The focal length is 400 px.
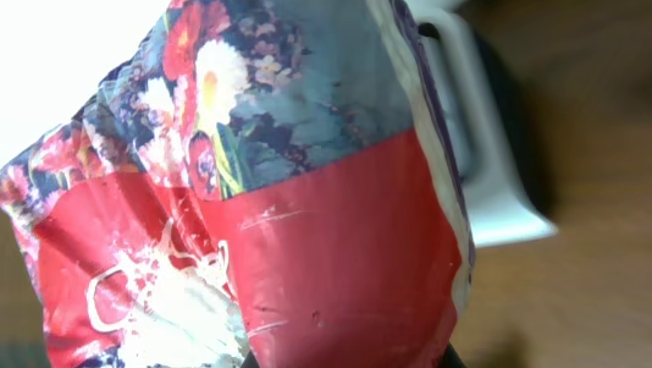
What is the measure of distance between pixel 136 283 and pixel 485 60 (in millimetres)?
189

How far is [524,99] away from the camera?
0.803ft

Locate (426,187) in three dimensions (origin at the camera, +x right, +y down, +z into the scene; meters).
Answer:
(0.016, 0.001, 0.063)

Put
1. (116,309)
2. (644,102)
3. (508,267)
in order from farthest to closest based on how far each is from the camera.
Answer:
(508,267), (644,102), (116,309)

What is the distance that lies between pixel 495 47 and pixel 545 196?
0.109 meters

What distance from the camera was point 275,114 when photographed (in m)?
0.062

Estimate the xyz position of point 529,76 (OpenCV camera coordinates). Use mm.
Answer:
(128, -68, 245)

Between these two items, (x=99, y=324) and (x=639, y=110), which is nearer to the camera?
(x=99, y=324)

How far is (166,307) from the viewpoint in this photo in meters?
0.100

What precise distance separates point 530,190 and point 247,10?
180mm

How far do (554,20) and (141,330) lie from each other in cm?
27.1

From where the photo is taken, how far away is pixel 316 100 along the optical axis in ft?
0.201

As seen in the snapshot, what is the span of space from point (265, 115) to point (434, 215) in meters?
0.031

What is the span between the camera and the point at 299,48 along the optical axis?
6.2cm

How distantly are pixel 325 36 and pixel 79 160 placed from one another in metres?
0.081

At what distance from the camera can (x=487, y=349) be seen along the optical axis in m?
0.234

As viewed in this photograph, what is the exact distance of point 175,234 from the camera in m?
0.100

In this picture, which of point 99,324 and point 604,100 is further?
point 604,100

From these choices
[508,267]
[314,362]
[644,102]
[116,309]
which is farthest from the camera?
[508,267]

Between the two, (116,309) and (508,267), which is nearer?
(116,309)

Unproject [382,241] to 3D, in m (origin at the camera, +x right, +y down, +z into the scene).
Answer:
(0.009, 0.009, 0.059)

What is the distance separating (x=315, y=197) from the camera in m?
0.059

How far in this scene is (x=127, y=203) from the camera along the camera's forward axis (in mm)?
103
